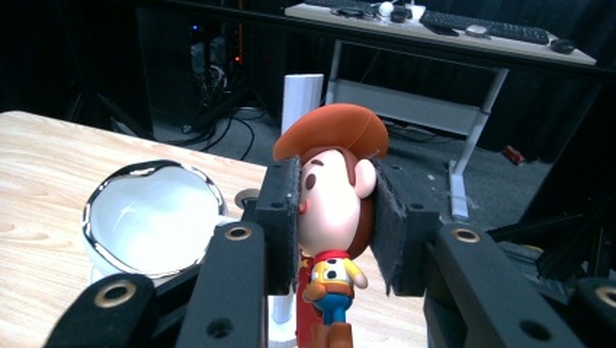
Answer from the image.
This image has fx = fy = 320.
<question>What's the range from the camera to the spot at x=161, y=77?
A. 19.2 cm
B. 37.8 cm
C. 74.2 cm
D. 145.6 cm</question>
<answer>D</answer>
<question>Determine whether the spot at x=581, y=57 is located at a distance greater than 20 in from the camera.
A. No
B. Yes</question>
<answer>B</answer>
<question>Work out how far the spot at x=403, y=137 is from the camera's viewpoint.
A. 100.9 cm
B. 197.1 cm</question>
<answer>B</answer>
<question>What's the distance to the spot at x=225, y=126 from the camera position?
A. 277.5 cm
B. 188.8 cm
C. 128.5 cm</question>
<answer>B</answer>
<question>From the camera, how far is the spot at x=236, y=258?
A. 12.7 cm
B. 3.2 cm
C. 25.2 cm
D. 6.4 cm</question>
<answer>D</answer>
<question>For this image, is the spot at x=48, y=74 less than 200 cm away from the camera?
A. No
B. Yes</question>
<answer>B</answer>
